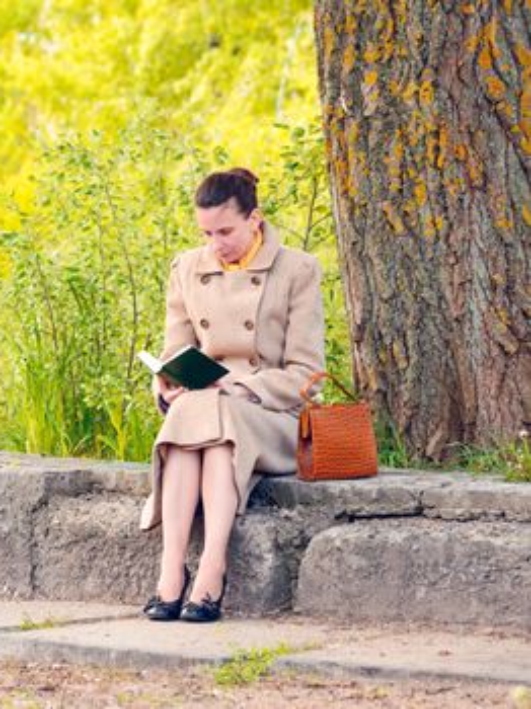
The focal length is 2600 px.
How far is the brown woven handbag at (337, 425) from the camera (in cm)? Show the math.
Edges: (328, 373), (328, 480)
Actual span ≈ 33.5 cm
Span in pixels = 480 - 373 = 107 px
Depth = focal length × actual span / span in pixels = 2600 × 33.5 / 107 = 814.0 cm
